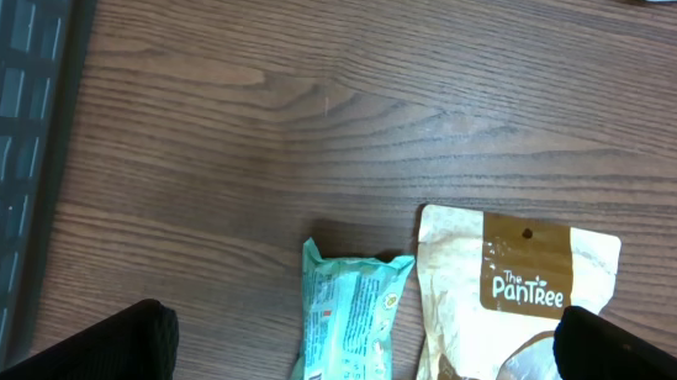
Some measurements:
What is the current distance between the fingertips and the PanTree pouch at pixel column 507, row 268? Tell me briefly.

roughly 20.7 cm

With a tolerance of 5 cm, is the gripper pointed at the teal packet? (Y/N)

N

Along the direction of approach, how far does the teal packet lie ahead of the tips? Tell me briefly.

Roughly 13.9 cm.

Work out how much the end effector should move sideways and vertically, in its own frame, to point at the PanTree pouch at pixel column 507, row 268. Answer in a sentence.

The gripper should go 10.0 cm to the right and 10.2 cm down.

